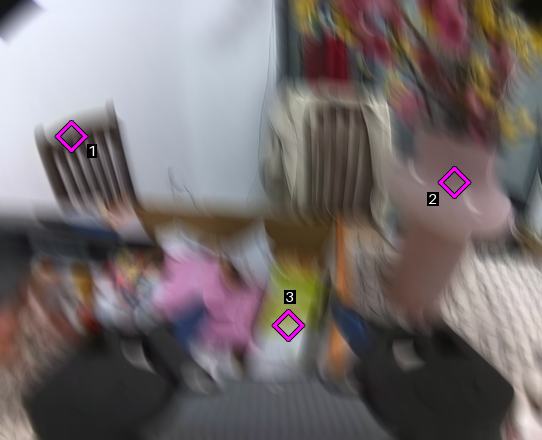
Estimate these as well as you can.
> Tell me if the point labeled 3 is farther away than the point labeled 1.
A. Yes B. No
B
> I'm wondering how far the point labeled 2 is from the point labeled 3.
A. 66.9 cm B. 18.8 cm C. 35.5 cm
B
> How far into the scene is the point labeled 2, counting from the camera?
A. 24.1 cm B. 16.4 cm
B
